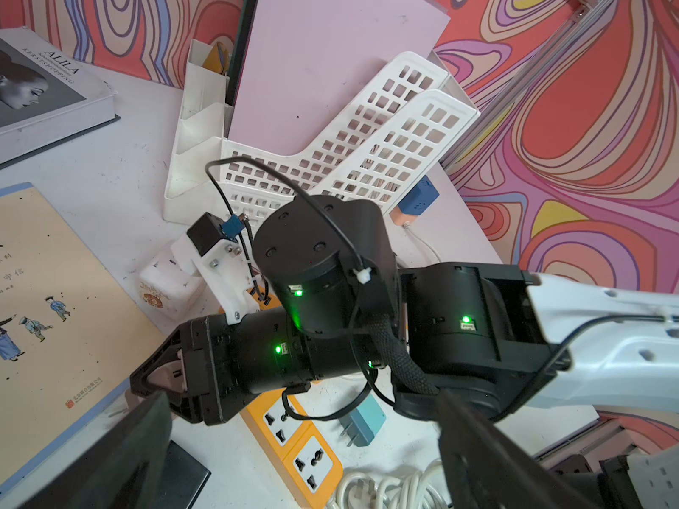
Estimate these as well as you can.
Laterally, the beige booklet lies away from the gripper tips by 263 millimetres left.
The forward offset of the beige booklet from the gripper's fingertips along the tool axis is 143 millimetres.
